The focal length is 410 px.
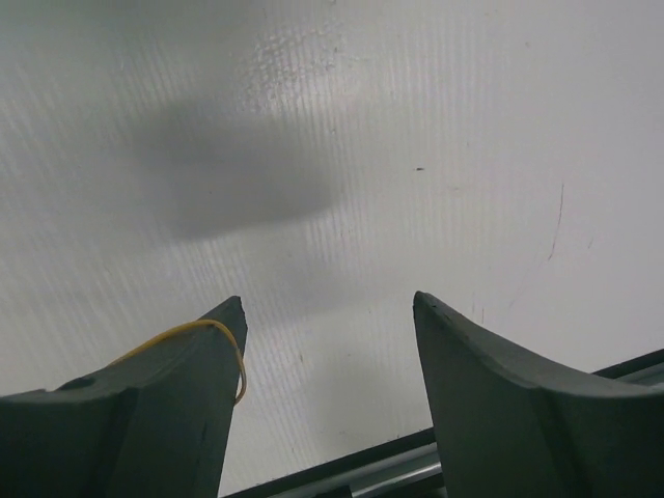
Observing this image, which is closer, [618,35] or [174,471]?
[174,471]

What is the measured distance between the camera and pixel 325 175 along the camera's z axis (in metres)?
0.189

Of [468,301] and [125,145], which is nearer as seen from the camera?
[125,145]

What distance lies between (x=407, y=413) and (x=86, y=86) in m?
0.247

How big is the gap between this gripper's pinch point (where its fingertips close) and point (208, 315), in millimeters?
46

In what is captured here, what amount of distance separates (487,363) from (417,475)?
0.253m

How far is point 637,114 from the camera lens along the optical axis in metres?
0.218

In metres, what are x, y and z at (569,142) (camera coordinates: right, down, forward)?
(0.126, -0.060, 0.214)

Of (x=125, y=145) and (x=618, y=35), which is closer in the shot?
(x=125, y=145)

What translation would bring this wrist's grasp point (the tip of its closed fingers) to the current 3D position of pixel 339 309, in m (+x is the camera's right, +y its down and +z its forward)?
(0.005, 0.012, 0.070)

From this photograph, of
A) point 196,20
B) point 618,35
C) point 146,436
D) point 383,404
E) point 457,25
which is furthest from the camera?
point 383,404

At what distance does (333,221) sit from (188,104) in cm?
8.2

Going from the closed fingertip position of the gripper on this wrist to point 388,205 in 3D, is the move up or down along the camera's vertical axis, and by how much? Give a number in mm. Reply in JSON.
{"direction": "up", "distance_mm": 42}

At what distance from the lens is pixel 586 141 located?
216 mm

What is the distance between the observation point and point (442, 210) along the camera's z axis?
8.31 inches

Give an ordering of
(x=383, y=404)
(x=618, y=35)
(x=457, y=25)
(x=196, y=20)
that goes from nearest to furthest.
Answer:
1. (x=196, y=20)
2. (x=457, y=25)
3. (x=618, y=35)
4. (x=383, y=404)

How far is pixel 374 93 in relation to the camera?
0.589 ft

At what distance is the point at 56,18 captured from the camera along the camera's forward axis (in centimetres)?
14.3

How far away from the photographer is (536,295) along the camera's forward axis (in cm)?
25.1

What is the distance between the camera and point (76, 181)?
0.539ft

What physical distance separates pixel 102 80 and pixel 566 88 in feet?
0.695

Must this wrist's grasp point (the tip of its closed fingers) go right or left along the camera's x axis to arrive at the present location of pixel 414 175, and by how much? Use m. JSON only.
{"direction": "right", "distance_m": 0.041}

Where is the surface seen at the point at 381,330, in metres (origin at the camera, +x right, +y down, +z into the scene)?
(0.028, 0.043, 0.232)

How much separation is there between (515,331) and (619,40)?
168mm

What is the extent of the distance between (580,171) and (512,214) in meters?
0.045

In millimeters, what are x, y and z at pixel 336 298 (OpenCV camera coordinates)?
(2, 23, 217)

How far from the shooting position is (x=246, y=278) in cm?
19.9
